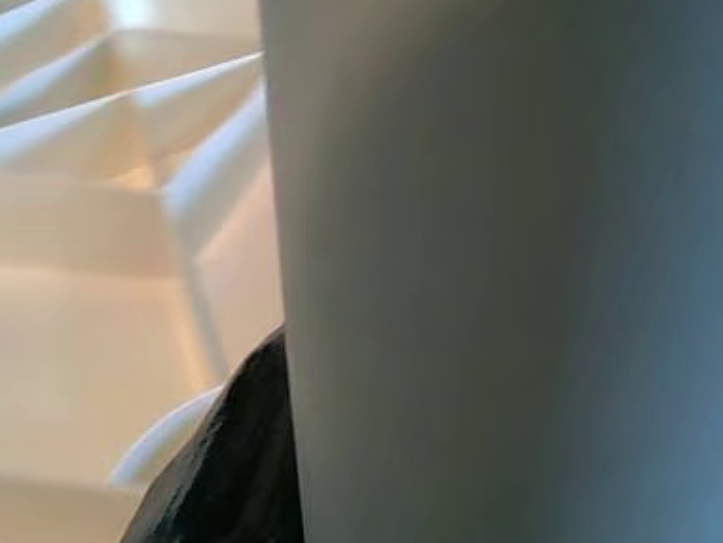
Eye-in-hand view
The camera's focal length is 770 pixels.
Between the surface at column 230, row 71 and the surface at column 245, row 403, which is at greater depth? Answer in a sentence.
The surface at column 230, row 71 is deeper.
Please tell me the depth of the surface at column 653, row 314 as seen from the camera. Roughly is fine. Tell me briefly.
Close to 5 cm.
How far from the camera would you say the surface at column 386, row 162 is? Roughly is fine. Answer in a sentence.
It's about 5 cm away.
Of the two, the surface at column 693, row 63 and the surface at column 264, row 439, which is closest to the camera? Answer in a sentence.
I'd say the surface at column 693, row 63.
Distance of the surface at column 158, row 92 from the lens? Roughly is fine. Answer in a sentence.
I'd say 34 cm.
